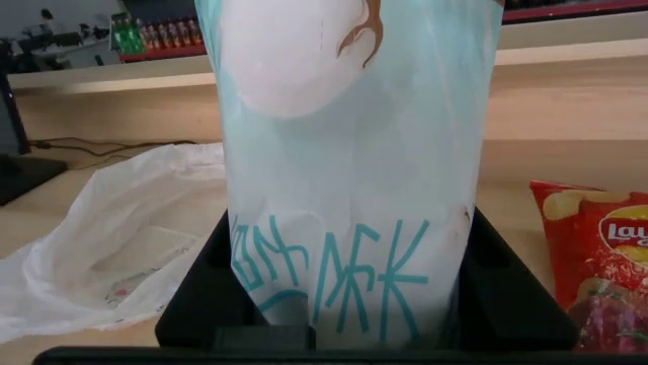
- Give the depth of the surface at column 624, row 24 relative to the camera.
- 16.1 inches
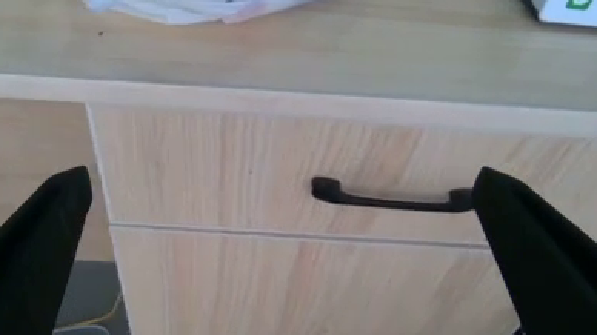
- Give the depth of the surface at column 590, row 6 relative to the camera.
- 16.8 inches
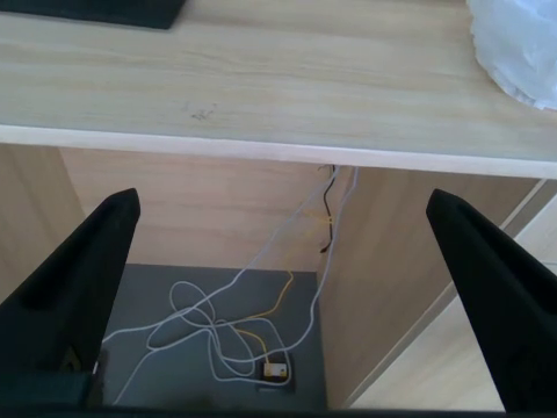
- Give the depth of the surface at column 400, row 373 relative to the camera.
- 29.2 inches
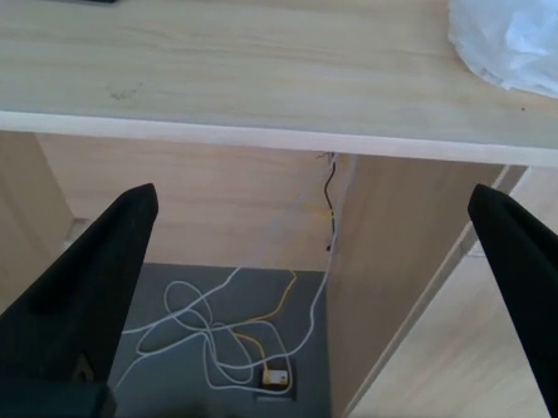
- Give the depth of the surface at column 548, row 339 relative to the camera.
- 3.7 inches
